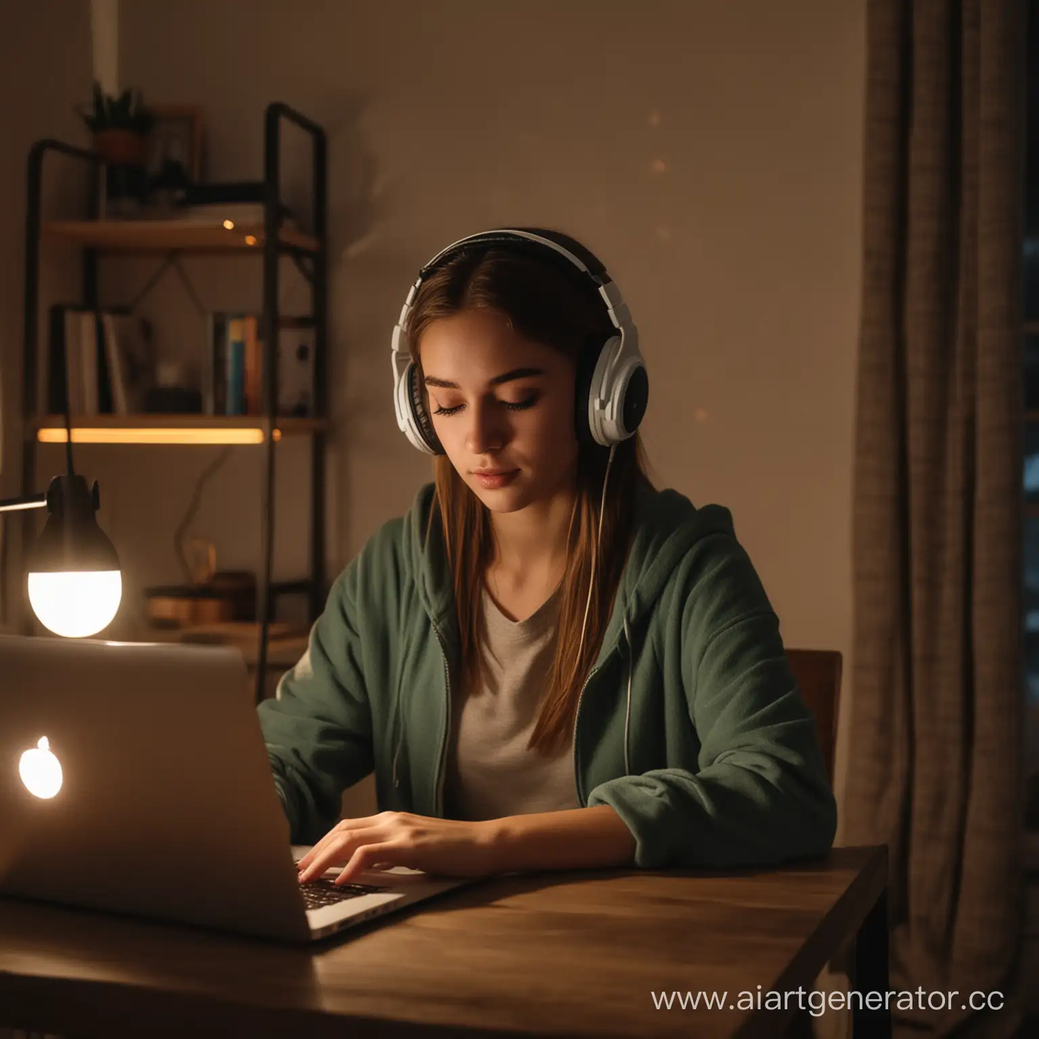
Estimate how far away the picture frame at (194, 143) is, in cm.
314.5
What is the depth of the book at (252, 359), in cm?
295.5
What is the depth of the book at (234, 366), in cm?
295.7
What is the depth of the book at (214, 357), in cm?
300.2
